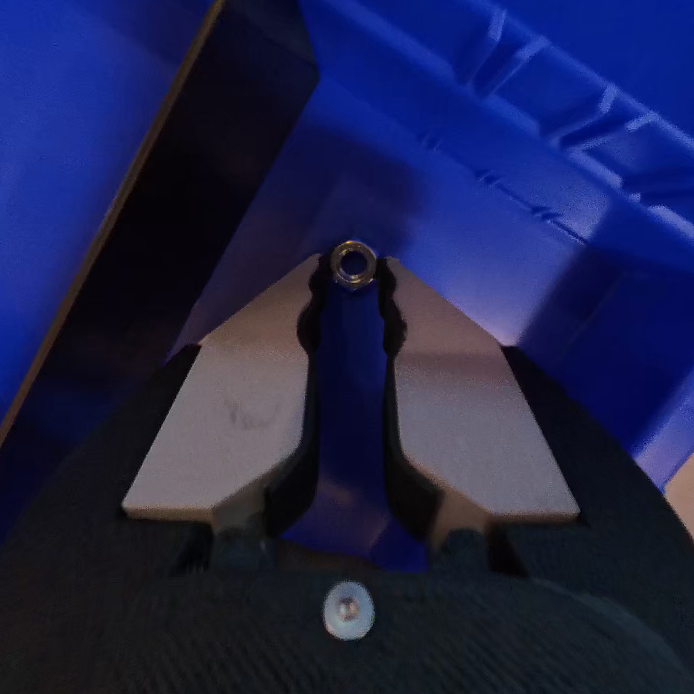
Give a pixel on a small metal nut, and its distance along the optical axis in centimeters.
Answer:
(354, 281), 14.9 centimeters

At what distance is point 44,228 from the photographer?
158 millimetres

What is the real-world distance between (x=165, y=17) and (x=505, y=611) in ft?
0.584

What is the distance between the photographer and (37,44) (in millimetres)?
139

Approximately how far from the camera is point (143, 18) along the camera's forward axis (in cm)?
13.5

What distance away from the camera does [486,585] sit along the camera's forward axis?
0.180ft

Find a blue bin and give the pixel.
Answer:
(568, 60)

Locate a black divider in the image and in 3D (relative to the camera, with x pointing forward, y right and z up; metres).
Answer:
(214, 174), at (0.109, -0.033, 0.045)

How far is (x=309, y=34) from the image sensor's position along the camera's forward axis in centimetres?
11.1

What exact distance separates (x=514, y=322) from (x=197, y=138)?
123 millimetres

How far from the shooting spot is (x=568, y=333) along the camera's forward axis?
16.2 cm

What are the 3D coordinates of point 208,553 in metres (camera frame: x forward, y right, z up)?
(0.067, -0.019, -0.028)

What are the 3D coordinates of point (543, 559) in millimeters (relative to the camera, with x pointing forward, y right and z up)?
(61, 26, -27)

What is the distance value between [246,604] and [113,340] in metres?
0.083

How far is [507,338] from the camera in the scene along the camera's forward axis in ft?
0.538

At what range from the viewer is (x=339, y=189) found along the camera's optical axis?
0.491 ft
